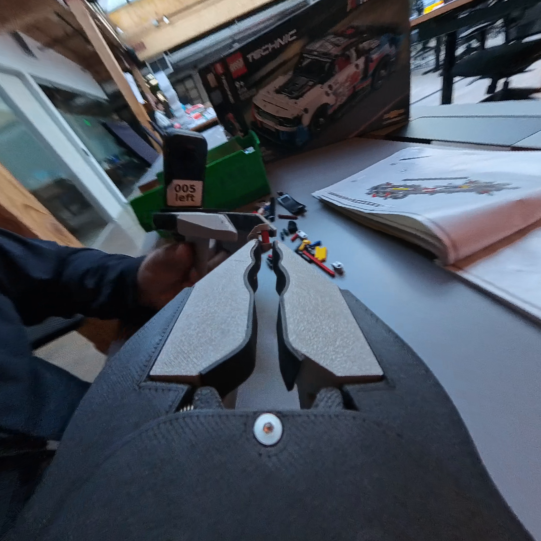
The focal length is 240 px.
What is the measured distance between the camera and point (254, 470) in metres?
0.045

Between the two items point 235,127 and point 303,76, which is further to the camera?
point 235,127

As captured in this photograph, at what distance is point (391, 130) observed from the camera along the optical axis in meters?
0.539

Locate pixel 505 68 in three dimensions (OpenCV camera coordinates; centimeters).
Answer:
(152.0, -131.3, 153.6)

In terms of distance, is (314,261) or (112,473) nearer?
(112,473)

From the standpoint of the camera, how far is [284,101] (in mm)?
580

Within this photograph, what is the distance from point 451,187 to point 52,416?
0.488 meters

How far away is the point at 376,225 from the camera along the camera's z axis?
11.30 inches

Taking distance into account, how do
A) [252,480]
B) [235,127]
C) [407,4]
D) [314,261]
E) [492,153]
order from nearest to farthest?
[252,480] → [314,261] → [492,153] → [407,4] → [235,127]

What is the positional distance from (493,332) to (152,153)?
156.3 centimetres

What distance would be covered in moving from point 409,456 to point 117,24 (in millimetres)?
7685

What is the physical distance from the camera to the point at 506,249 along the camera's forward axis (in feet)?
0.679

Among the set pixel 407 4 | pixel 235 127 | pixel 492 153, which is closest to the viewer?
pixel 492 153

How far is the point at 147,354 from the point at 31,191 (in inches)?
189.40

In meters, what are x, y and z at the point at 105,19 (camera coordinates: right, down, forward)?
(-3.215, -4.897, 4.472)

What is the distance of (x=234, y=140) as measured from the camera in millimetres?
598

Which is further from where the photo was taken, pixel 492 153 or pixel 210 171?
pixel 210 171

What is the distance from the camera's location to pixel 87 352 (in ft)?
5.005

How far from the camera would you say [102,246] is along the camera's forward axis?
327.1cm

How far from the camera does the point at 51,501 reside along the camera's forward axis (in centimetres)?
4.4

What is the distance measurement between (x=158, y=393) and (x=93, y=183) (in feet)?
17.099

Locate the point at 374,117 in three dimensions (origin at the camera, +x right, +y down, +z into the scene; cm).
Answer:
(24.4, -36.2, 55.6)

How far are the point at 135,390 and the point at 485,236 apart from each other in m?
0.270
